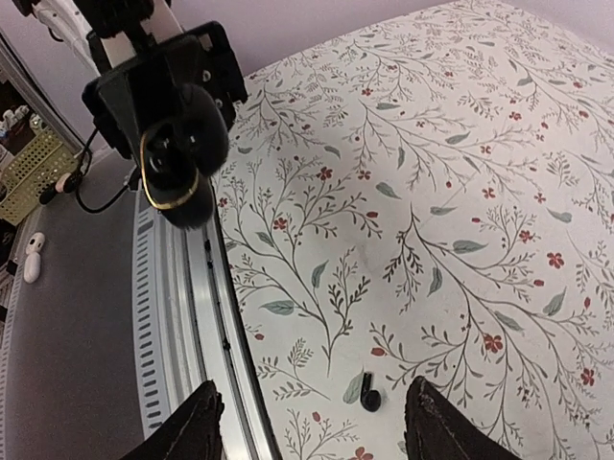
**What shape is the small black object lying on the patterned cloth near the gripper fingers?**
It has a rounded end with a short, thin stem sticking out of it.

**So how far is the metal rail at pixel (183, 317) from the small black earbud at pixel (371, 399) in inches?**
About 8.0 inches

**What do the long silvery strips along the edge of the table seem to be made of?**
Metal, probably aluminium

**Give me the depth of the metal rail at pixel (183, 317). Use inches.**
About 12.2 inches

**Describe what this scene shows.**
A pale surface covered in a pattern of leafy vines and red flowers fills much of the view, with a small black object lying on it. Two dark gripper fingers reach in from the bottom edge, and a blurry black mechanical part hangs at the upper left. Along the left side there are silvery rails and a grey surface.

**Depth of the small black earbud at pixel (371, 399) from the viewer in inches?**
About 8.3 inches

